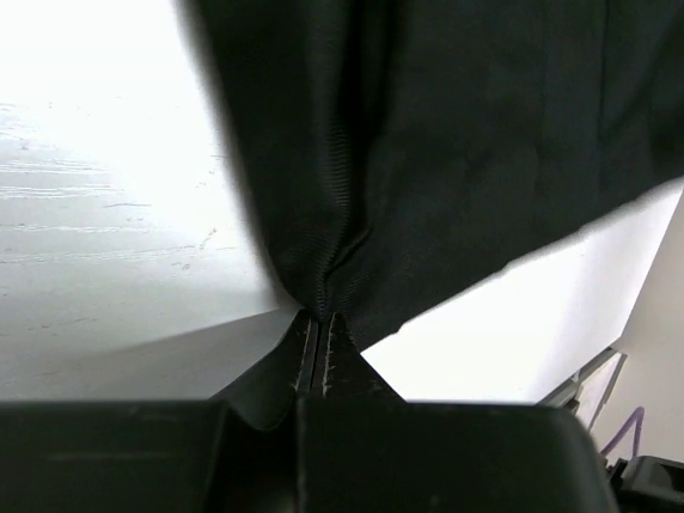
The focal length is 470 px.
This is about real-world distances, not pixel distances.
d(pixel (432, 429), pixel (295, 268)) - 0.105 m
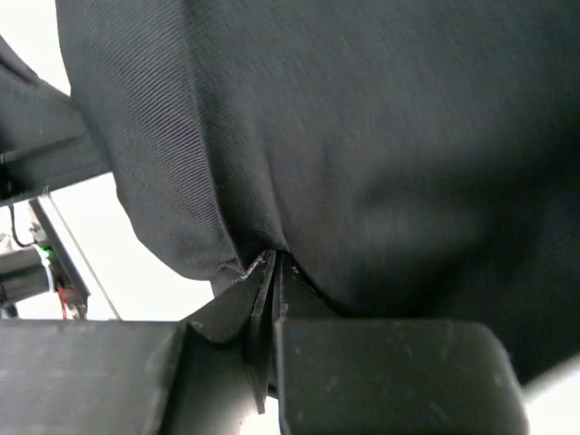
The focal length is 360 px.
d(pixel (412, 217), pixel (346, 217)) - 0.020 m
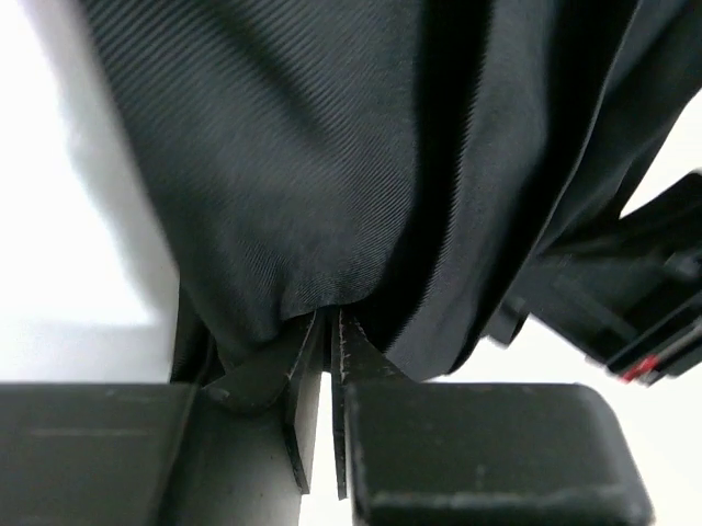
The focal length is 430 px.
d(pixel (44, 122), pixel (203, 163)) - 0.030 m
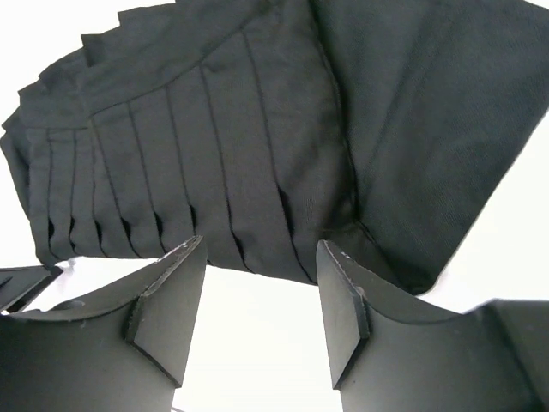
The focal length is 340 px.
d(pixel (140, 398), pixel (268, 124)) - 0.159 m
